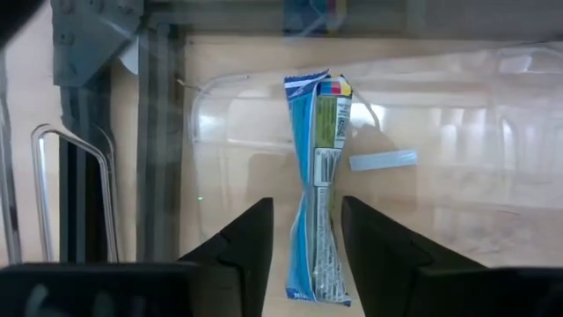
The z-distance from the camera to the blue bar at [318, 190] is 14.2 centimeters.
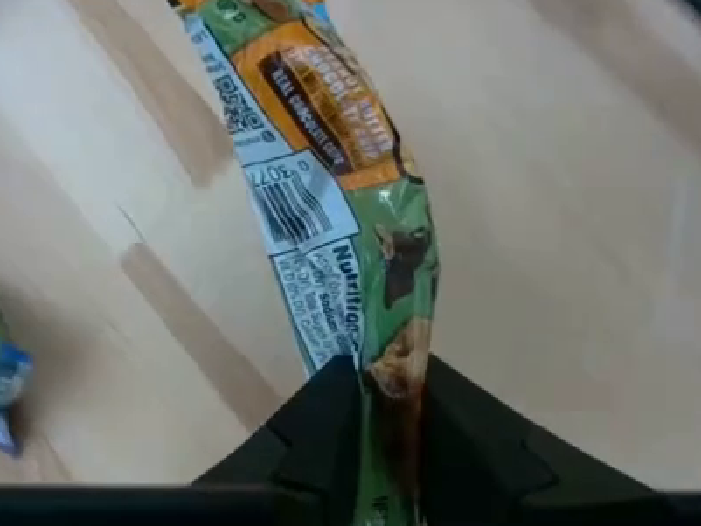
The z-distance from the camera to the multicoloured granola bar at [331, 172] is 9.7 centimeters.
